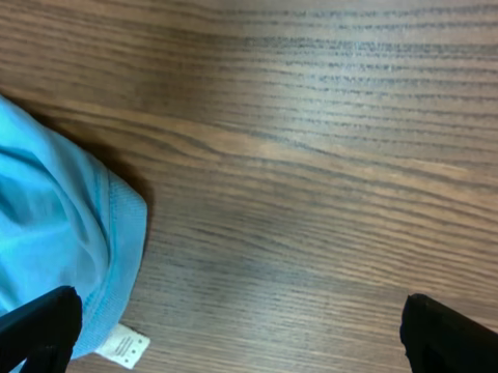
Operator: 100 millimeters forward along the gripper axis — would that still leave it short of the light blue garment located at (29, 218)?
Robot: no
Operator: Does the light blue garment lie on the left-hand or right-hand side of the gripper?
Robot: My answer: left.
